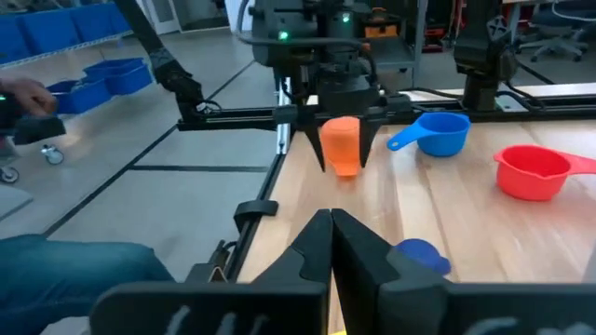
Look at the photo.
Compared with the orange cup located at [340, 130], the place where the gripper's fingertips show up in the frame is lower.
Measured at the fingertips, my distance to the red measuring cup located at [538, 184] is 36.7 cm.
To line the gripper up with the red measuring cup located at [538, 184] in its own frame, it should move 27.3 cm to the right and 8.6 cm down.
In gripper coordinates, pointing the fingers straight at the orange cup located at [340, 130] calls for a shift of 5.4 cm to the right and 5.6 cm down.
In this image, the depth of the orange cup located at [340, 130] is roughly 48.2 cm.
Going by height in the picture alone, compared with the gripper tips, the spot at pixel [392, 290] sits lower.
